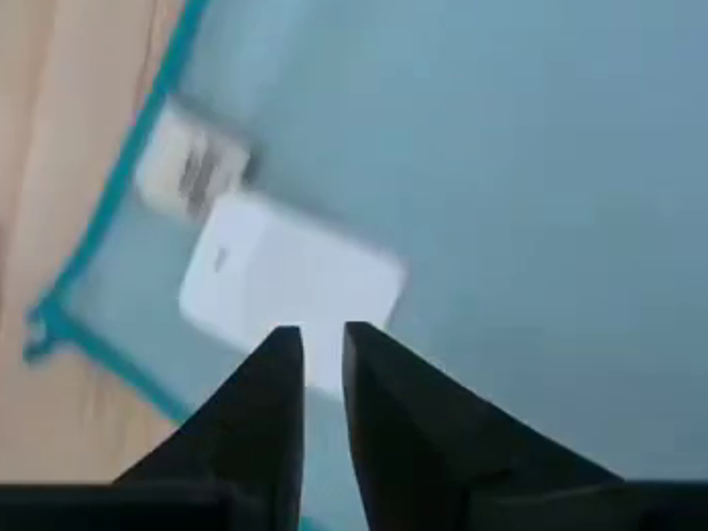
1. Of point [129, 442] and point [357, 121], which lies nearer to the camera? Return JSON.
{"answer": "point [357, 121]"}
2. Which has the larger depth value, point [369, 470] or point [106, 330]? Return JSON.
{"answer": "point [106, 330]"}
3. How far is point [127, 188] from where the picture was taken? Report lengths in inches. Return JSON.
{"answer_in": 7.2}
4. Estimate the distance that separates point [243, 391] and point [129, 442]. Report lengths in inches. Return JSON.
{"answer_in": 4.8}
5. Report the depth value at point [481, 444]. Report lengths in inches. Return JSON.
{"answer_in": 2.7}
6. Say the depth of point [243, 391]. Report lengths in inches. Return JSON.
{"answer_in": 3.1}
